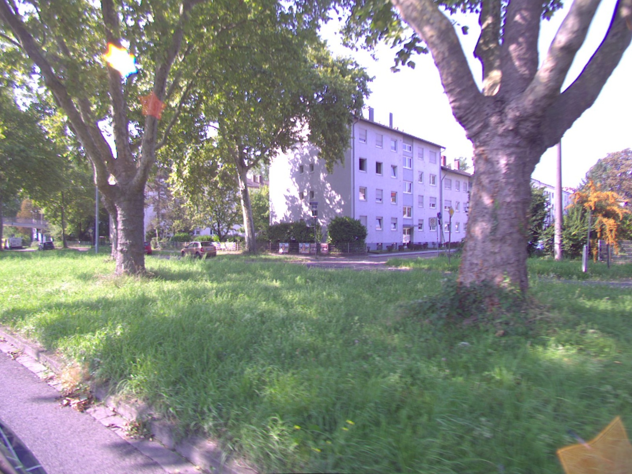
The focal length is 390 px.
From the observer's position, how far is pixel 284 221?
4351cm

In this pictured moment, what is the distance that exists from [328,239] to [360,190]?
18.6ft

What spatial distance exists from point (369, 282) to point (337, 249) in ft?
80.4

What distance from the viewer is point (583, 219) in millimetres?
22071

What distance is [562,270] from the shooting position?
52.2ft

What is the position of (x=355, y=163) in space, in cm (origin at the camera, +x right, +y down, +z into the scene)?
(378, -678, 3758)

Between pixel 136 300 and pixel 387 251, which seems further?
pixel 387 251

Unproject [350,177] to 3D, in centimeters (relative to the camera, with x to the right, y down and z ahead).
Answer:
(326, -547, 3707)

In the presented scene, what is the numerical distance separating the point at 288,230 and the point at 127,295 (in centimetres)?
2731

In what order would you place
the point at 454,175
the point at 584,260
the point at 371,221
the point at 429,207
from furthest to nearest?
the point at 454,175
the point at 429,207
the point at 371,221
the point at 584,260

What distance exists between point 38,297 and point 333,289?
7.47 meters

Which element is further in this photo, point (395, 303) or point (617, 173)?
point (617, 173)

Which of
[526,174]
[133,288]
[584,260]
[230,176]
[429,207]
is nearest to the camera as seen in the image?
[526,174]

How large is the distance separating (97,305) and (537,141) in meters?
8.22

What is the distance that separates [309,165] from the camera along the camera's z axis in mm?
40833

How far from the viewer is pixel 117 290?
905cm

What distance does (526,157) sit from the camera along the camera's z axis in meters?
4.60

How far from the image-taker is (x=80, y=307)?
25.6 feet

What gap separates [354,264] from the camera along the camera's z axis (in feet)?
88.1

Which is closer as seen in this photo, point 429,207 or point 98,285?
point 98,285

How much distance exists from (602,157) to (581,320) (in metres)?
69.0

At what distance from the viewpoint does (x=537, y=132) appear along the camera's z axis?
448 centimetres

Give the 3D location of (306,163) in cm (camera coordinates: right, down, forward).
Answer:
(-95, -743, 4103)
